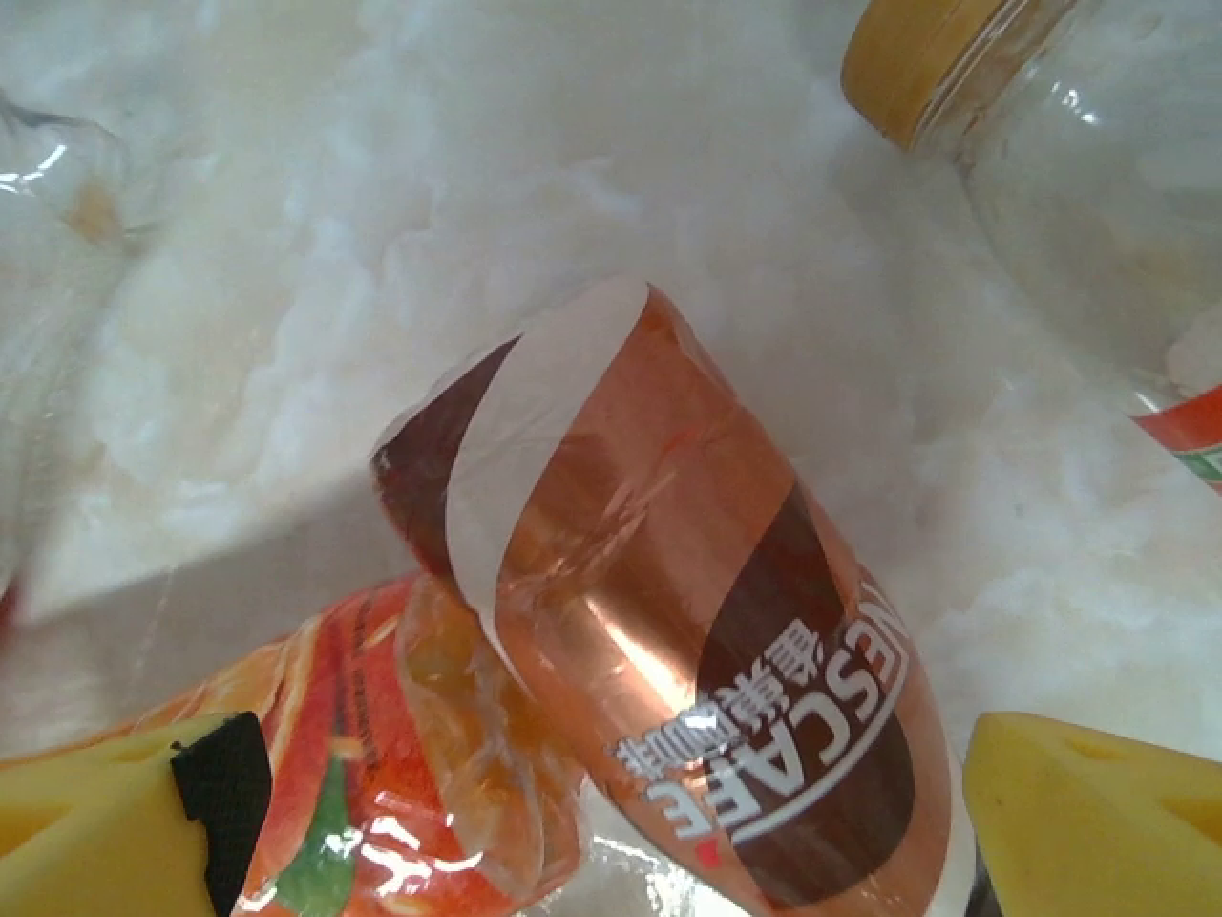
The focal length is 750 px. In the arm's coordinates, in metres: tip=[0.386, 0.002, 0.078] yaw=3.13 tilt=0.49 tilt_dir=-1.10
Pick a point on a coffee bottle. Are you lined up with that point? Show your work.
Coffee bottle: pixel (707, 633)
Spot straight below the gripper: (631, 725)
Gap right in the image: about 0.011 m
Gap up in the image: about 0.013 m
Image right, in the arm's axes = (cos(yaw), sin(yaw)) = (cos(3.13), sin(3.13)) = (-1.000, 0.012)
Image up, in the arm's axes = (-sin(yaw), cos(yaw)) = (-0.012, -1.000)
Move = gap right * image right + gap up * image up = 0.011 * (-1.000, 0.012) + 0.013 * (-0.012, -1.000) = (-0.011, -0.013) m
Goal = tip + move = (0.386, 0.002) + (-0.011, -0.013) = (0.375, -0.011) m
Length of the move = sqrt((-0.011)^2 + (-0.013)^2) = 0.017 m
Lined up (within 0.02 m)? 0.017 < 0.02, so yes
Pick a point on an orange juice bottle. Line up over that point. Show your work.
Orange juice bottle: pixel (346, 784)
Spot straight below the gripper: (631, 725)
Gap right in the image: about -0.042 m
Gap up in the image: about -0.011 m
Image right, in the arm's axes = (cos(yaw), sin(yaw)) = (cos(3.13), sin(3.13)) = (-1.000, 0.012)
Image up, in the arm's axes = (-sin(yaw), cos(yaw)) = (-0.012, -1.000)
Move = gap right * image right + gap up * image up = -0.042 * (-1.000, 0.012) + (-0.011) * (-0.012, -1.000) = (0.042, 0.010) m
Goal = tip + move = (0.386, 0.002) + (0.042, 0.010) = (0.428, 0.012) m
Length of the move = sqrt(0.042^2 + 0.010^2) = 0.043 m
Lined up already (within 0.02 m)? 0.043 >= 0.02, so no
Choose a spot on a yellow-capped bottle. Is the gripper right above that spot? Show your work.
Yellow-capped bottle: pixel (955, 79)
Spot straight below the gripper: (631, 725)
Gap right in the image: about 0.044 m
Gap up in the image: about 0.092 m
Image right, in the arm's axes = (cos(yaw), sin(yaw)) = (cos(3.13), sin(3.13)) = (-1.000, 0.012)
Image up, in the arm's axes = (-sin(yaw), cos(yaw)) = (-0.012, -1.000)
Move = gap right * image right + gap up * image up = 0.044 * (-1.000, 0.012) + 0.092 * (-0.012, -1.000) = (-0.045, -0.091) m
Goal = tip + move = (0.386, 0.002) + (-0.045, -0.091) = (0.341, -0.089) m
Length of the move = sqrt((-0.045)^2 + (-0.091)^2) = 0.102 m
Lined up (within 0.02 m)? 0.102 >= 0.02, so no
